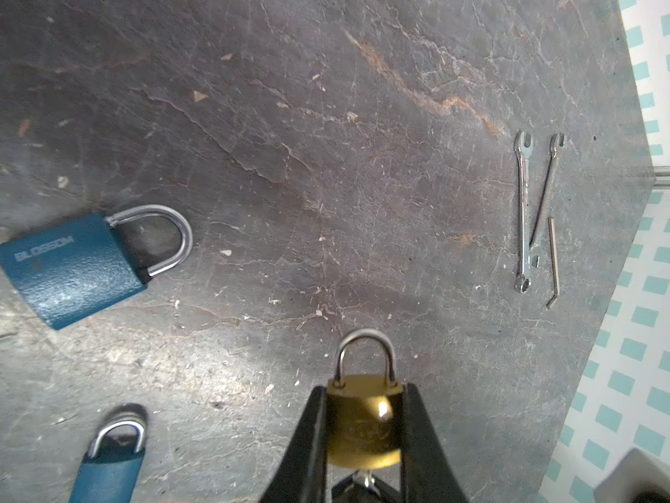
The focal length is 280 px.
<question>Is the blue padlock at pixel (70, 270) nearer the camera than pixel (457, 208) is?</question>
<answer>yes</answer>
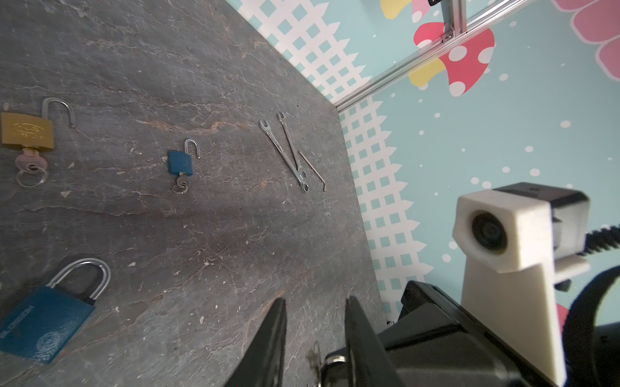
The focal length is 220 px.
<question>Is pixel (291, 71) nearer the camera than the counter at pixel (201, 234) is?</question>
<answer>no</answer>
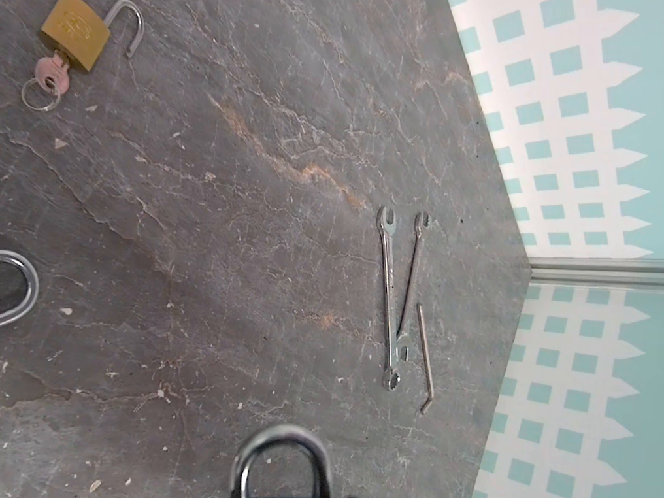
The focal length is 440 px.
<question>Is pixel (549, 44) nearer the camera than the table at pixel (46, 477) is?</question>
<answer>no</answer>
